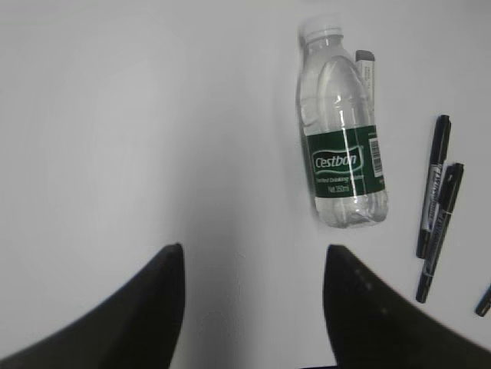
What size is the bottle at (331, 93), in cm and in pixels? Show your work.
True size ≈ 17.8 cm
Edge pixels: (319, 17), (354, 226)
Size in the image = √((354 − 319)² + (226 − 17)²) = 212 px
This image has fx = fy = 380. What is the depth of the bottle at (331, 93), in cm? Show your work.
Distance from the camera = focal length × true size / size in the image = 380 × 17.8 / 212 = 31.9 cm
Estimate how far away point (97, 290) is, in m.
0.32
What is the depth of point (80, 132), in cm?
31.3
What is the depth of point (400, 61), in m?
0.36
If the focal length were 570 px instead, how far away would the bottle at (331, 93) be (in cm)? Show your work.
Distance from the camera = focal length × true size / size in the image = 570 × 17.8 / 212 = 47.9 cm
